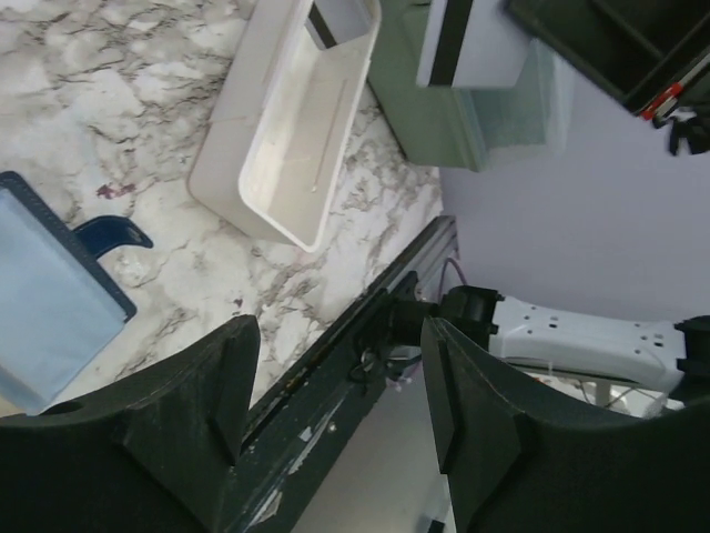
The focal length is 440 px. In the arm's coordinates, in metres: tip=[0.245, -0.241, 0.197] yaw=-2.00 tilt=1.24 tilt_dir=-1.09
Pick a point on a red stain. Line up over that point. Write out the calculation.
Red stain: at (104, 191)
Spot straight below the gripper: (68, 303)
Error right in the image ≈ 0.026 m
Error up in the image ≈ 0.065 m
Image right, in the arm's axes = (cos(yaw), sin(yaw)) = (cos(-2.00), sin(-2.00)) = (-0.416, -0.909)
Image up, in the arm's axes = (-sin(yaw), cos(yaw)) = (0.909, -0.416)
Move = error right * image right + error up * image up = 0.026 * (-0.416, -0.909) + 0.065 * (0.909, -0.416) = (0.048, -0.051) m
Target = tip + move = (0.245, -0.241) + (0.048, -0.051) = (0.293, -0.292) m
Distance to move = sqrt(0.048^2 + (-0.051)^2) = 0.070 m
Already lined up (within 0.02 m)? 0.070 >= 0.02, so no
